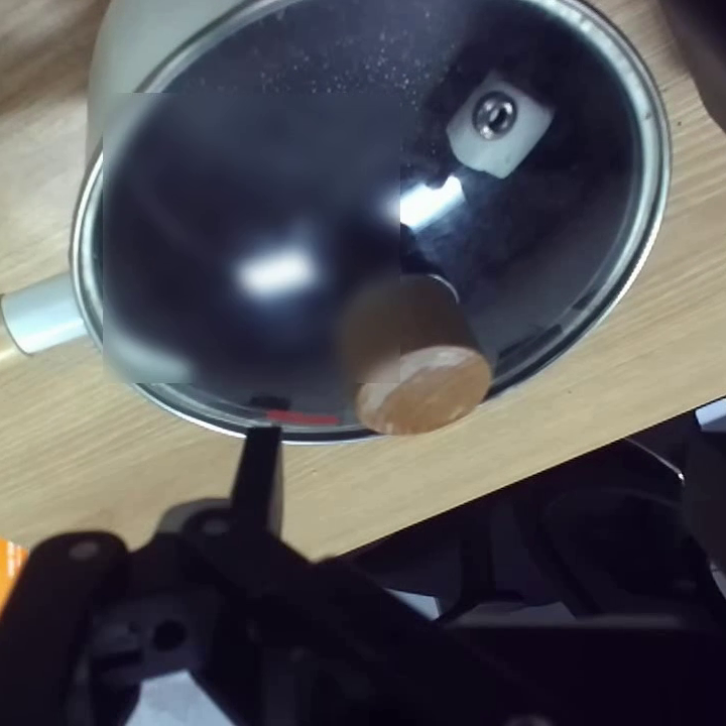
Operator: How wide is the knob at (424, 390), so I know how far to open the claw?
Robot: Approximately 3.3 cm
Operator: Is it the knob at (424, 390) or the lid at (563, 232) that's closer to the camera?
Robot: The knob
